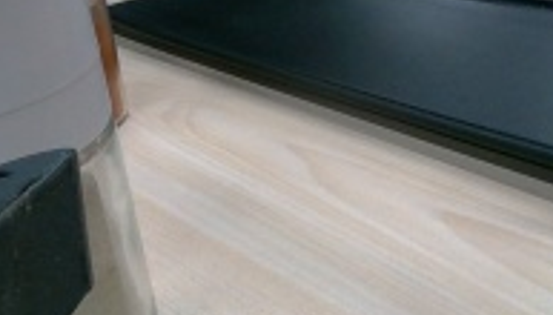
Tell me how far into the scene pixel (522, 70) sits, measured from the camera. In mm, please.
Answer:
322 mm
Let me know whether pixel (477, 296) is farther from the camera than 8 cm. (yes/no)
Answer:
yes
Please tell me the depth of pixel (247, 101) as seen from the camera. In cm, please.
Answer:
32.1 cm
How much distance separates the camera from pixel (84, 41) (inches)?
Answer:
4.7 in
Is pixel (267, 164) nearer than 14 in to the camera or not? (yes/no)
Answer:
yes
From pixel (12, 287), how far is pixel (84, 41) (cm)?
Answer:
6.2 cm
